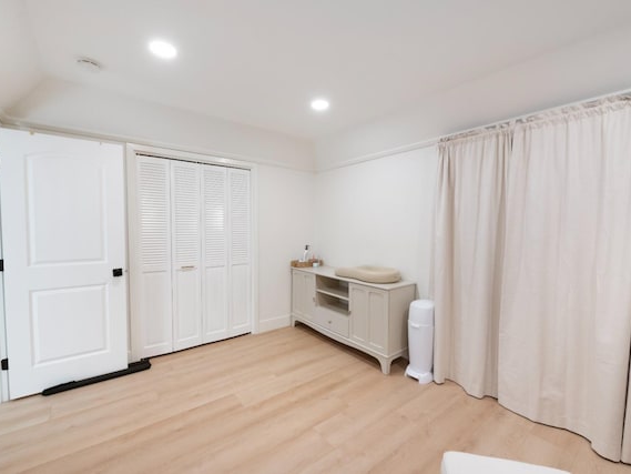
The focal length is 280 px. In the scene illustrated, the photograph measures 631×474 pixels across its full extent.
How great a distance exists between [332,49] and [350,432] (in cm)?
263

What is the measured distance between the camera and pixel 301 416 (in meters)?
2.05

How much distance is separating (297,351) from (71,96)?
3252 mm

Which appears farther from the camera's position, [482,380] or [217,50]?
[482,380]

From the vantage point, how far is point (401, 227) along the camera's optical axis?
3050mm

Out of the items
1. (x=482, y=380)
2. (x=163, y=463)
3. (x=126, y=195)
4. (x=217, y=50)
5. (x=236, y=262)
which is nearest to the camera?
(x=163, y=463)

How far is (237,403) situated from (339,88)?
9.06ft

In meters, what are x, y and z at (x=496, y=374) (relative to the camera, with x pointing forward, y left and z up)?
(2.29, -1.48, -1.13)

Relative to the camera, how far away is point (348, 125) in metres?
3.33

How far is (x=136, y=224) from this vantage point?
2761mm

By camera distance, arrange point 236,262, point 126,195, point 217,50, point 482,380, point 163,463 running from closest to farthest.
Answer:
point 163,463 → point 217,50 → point 482,380 → point 126,195 → point 236,262

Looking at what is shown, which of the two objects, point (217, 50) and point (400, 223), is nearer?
point (217, 50)

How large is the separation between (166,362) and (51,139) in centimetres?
227

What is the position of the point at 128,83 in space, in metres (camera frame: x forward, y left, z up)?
(2.39, 1.63, 1.33)

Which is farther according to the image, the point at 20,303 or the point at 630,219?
the point at 20,303

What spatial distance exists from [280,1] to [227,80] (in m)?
1.00

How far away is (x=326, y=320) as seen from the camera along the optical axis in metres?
3.30

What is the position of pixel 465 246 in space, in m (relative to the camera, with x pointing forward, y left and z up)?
(2.43, -1.30, -0.09)

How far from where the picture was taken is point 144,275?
2847mm

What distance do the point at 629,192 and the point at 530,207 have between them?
48cm

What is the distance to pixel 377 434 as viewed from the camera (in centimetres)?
188

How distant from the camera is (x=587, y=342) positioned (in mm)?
1845

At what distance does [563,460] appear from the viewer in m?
1.69
